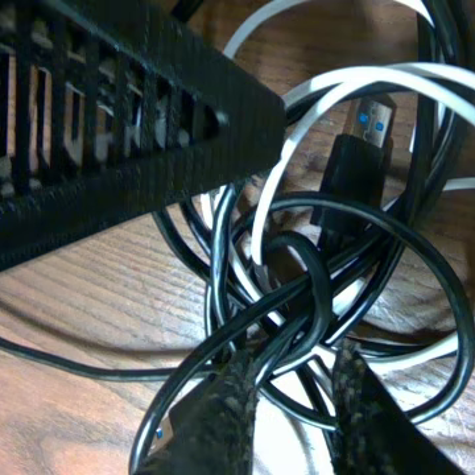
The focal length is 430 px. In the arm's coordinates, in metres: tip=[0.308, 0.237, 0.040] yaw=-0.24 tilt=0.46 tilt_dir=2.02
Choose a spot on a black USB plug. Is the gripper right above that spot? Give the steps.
Black USB plug: at (359, 158)
Going straight down, the gripper lands at: (309, 357)
Gap right in the image: about 0.010 m
Gap up in the image: about 0.054 m
Image right, in the arm's axes = (cos(yaw), sin(yaw)) = (cos(-0.24), sin(-0.24)) = (0.971, -0.238)
Image up, in the arm's axes = (-sin(yaw), cos(yaw)) = (0.238, 0.971)
Move = gap right * image right + gap up * image up = 0.010 * (0.971, -0.238) + 0.054 * (0.238, 0.971) = (0.023, 0.050) m
New position = tip + move = (0.308, 0.237) + (0.023, 0.050) = (0.331, 0.287) m
Distance to move = sqrt(0.023^2 + 0.050^2) = 0.055 m
Lined up (within 0.02 m)? 0.055 >= 0.02, so no
